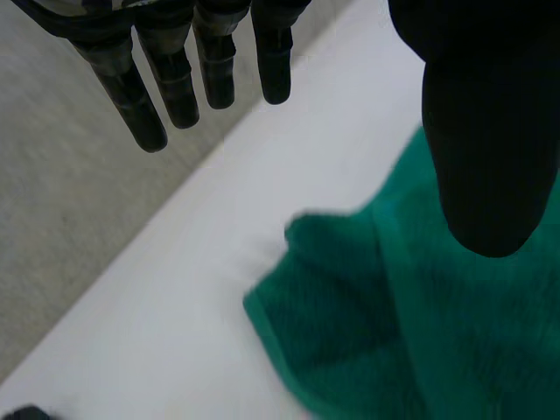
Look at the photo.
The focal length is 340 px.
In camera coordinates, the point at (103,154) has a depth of 546 mm.
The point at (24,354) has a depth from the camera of 517 mm.
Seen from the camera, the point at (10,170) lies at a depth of 483 mm.
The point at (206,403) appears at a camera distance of 224 mm.
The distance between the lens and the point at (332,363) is 192 mm.
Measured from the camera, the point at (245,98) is 675 mm away.
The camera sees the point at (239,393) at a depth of 214 mm.
